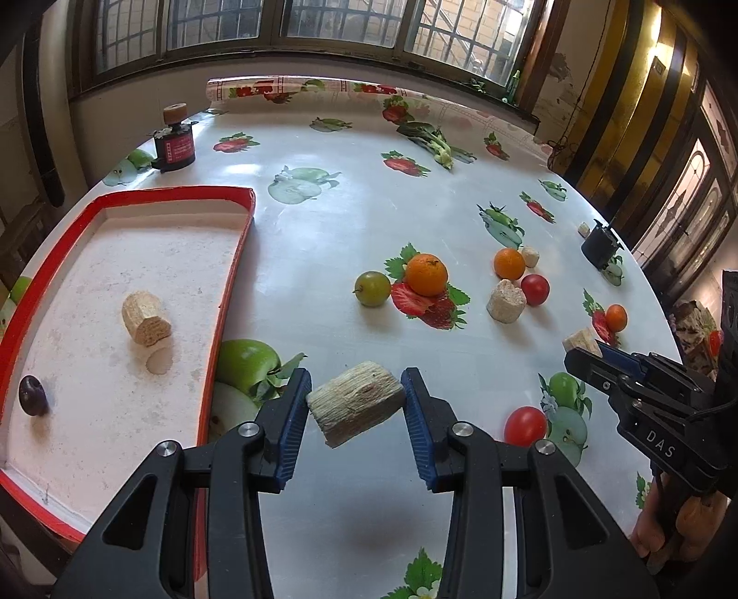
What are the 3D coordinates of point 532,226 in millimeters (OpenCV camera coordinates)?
(277, -119, 371)

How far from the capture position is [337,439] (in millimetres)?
103

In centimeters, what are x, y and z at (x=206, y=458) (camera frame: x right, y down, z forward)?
(-4.5, 4.8, 6.9)

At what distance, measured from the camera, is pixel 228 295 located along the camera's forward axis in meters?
0.17

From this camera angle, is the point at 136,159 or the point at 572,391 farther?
the point at 136,159

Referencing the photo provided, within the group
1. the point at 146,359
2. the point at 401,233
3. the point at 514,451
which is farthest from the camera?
the point at 401,233

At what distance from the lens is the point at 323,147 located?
1.293 ft

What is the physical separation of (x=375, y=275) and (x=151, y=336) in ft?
0.55

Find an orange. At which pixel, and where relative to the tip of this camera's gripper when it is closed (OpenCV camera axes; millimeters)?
[425, 274], offset (56, -56, 87)

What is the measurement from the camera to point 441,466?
6.8 centimetres

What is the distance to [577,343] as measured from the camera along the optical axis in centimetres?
15.0

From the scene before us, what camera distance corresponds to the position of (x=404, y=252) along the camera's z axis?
26.5 centimetres

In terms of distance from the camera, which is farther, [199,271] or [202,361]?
[199,271]

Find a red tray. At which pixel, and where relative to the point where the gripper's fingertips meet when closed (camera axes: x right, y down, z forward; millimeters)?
(192, 278), offset (-129, -54, 70)

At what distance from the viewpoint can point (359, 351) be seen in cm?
19.2

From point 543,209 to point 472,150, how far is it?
22.3 cm

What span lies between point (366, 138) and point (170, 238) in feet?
1.26

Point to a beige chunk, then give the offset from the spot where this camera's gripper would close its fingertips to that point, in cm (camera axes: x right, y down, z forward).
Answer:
(146, 318), offset (-13.0, -2.5, 1.3)

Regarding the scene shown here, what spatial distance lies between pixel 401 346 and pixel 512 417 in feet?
0.32

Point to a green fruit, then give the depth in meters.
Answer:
(372, 288), 0.206 meters

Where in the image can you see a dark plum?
(32, 395)

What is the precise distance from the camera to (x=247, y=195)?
0.790ft
